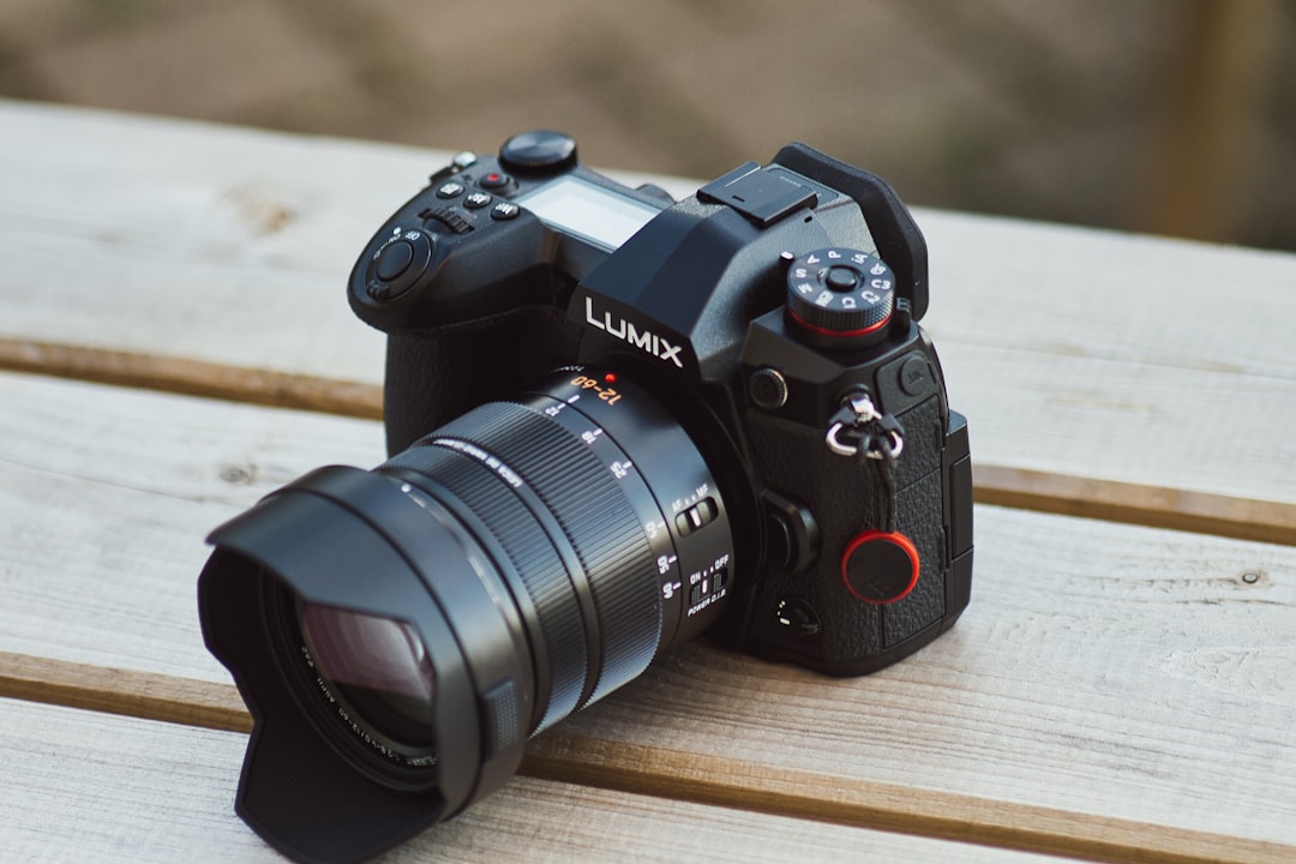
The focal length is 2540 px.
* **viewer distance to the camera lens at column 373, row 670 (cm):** 58
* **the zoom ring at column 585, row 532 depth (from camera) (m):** 0.58
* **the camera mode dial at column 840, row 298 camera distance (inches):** 23
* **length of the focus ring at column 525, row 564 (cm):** 6
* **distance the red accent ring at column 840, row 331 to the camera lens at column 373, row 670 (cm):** 13
